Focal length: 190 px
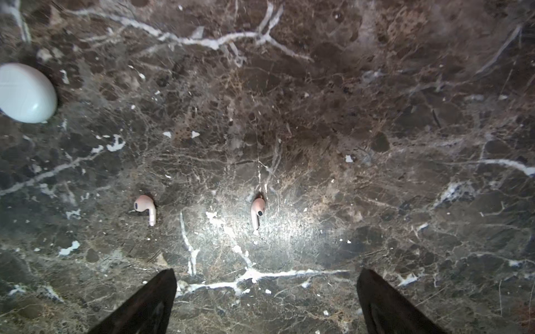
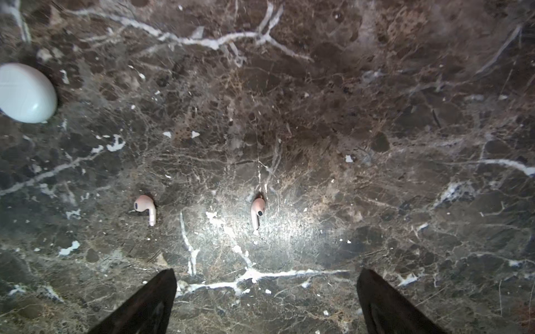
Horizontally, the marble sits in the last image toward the right.
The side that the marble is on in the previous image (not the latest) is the right.
